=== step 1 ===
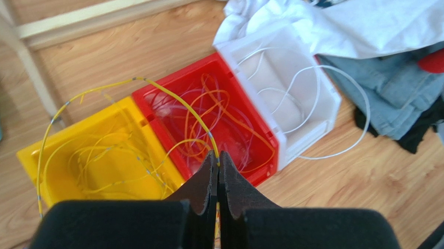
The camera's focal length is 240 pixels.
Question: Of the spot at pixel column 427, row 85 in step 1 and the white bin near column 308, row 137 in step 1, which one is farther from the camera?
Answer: the spot at pixel column 427, row 85 in step 1

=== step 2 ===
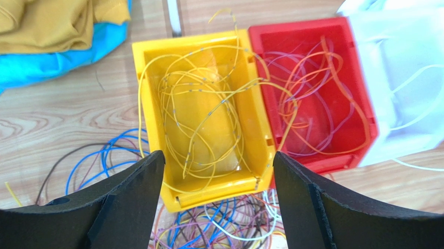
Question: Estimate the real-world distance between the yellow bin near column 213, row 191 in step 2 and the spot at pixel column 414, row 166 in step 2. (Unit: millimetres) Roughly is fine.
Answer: 311 millimeters

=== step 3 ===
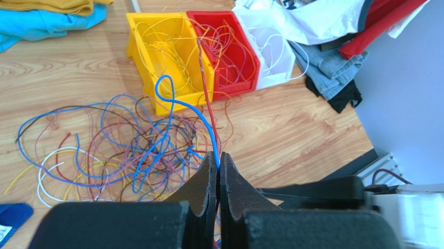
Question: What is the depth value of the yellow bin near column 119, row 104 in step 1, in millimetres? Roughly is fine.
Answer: 259 millimeters

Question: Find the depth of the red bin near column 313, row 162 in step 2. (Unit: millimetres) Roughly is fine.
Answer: 286 millimeters

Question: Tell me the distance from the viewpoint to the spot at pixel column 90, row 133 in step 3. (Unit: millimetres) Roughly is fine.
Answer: 393 millimeters

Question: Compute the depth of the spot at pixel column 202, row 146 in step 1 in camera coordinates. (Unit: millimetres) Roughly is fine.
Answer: 301 millimeters

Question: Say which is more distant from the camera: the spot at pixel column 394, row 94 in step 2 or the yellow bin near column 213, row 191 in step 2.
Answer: the spot at pixel column 394, row 94 in step 2

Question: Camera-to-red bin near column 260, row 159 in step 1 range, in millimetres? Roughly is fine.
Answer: 333 millimeters

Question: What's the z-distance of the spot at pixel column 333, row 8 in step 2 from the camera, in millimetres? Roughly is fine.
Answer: 362 millimeters

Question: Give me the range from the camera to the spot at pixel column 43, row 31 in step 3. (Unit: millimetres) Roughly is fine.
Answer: 381 millimeters

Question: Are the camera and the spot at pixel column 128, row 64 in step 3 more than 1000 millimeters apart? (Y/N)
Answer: N

